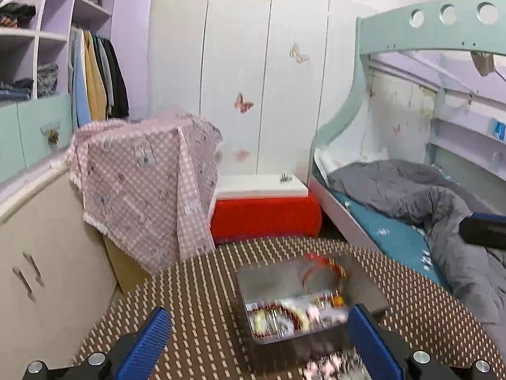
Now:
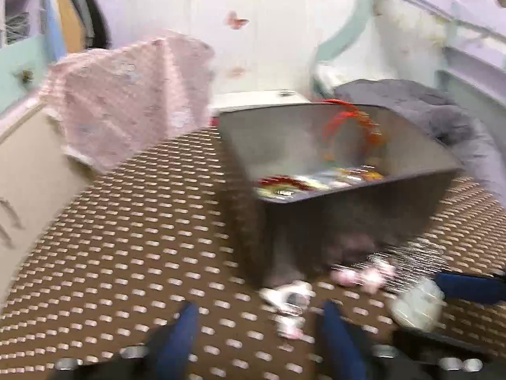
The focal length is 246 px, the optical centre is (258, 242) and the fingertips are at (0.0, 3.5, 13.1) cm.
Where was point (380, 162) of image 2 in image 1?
[344, 291]
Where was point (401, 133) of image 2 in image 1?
[359, 275]
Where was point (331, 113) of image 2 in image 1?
[309, 264]
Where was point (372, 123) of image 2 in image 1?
[339, 266]
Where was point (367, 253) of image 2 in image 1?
[329, 352]
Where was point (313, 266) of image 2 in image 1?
[291, 360]
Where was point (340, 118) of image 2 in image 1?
[315, 266]
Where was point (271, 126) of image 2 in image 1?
[267, 274]
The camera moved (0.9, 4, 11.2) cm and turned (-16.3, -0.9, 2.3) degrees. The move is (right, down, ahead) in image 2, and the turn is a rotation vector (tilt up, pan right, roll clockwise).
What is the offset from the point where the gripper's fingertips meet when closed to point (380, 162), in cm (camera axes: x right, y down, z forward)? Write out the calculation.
Same point in image 1: (344, 291)
Lens distortion: too large to triangulate
Estimated depth ~ 18.5 cm
Right of the camera ~ 10.5 cm
Down from the camera ~ -6.8 cm
Offset = (right, down, depth) - fingertips = (10.5, -6.8, 18.5) - (0.0, 3.5, 13.1) = (10.5, -10.3, 5.4) cm
Between the fingers? no
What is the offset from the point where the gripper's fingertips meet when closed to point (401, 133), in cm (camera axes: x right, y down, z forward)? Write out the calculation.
Same point in image 1: (359, 275)
Lens distortion: too large to triangulate
Estimated depth ~ 15.1 cm
Right of the camera ~ 10.9 cm
Down from the camera ~ -8.3 cm
Offset = (right, down, depth) - fingertips = (10.9, -8.3, 15.1) - (0.0, 3.5, 13.1) = (10.9, -11.8, 2.0) cm
Between the fingers? no
